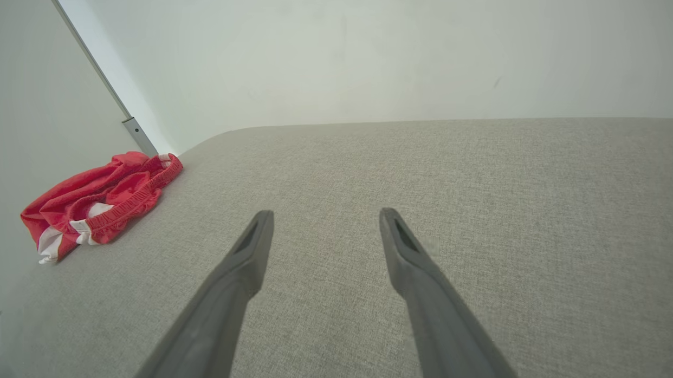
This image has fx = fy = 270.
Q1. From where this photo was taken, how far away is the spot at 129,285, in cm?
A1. It's 24.7 cm away.

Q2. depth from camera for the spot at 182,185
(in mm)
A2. Maybe 383 mm.

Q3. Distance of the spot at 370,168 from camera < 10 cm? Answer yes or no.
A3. no

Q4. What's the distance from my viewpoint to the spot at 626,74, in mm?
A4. About 383 mm from the camera.

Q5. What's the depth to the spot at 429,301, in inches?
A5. The depth is 2.7 in.

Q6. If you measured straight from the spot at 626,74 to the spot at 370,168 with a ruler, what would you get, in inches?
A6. It's about 17.1 in.

